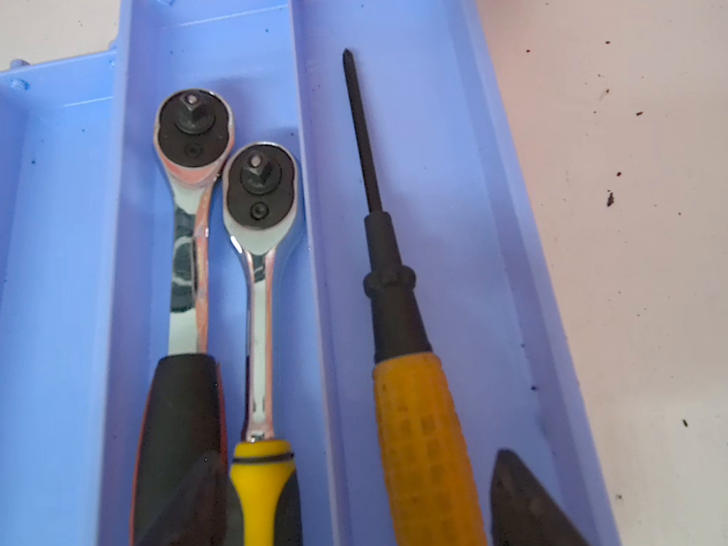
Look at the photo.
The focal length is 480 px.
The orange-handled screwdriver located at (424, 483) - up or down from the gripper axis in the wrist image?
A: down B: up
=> A
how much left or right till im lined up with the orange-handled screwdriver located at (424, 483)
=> Right: 1.8cm.
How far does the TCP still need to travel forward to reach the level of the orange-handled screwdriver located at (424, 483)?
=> 0.9cm.
